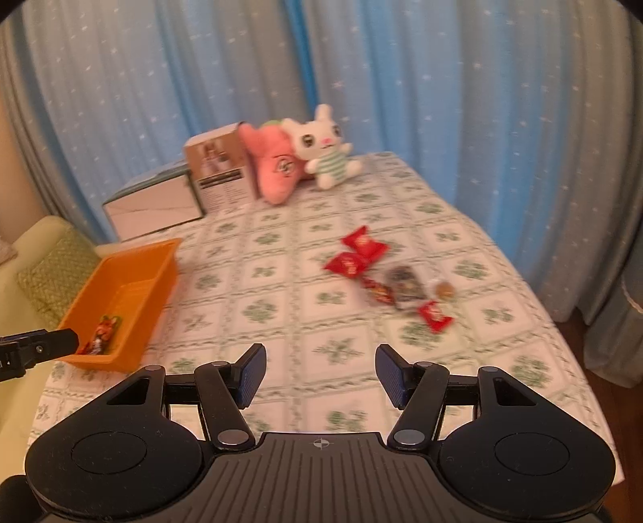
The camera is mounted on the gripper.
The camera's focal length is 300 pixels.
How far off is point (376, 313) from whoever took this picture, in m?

0.371 m

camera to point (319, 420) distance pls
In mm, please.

278 mm

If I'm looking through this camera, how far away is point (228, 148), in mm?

608 mm

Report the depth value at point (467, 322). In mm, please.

328 mm

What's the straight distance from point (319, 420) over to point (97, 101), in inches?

52.2 in

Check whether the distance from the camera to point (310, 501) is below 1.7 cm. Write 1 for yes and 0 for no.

0

